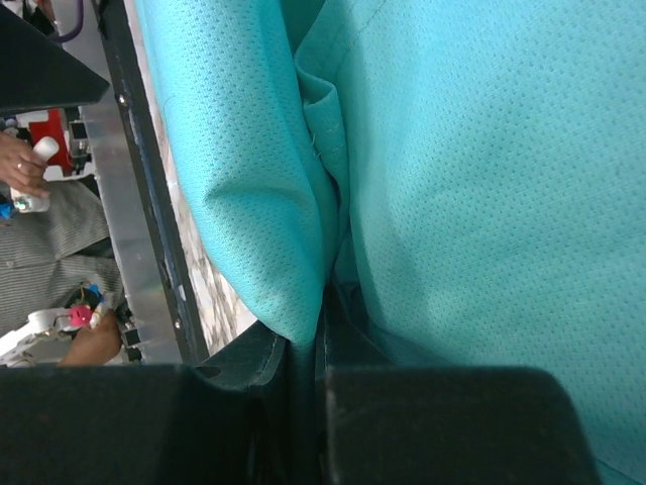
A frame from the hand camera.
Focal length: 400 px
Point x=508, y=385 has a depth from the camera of 3.3 centimetres.
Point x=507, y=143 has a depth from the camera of 8.7 centimetres.
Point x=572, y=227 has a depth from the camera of 8.2 centimetres.
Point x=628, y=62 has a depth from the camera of 6.9 centimetres.
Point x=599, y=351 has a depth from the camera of 8.3 centimetres.
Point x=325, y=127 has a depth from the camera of 12.0 centimetres.
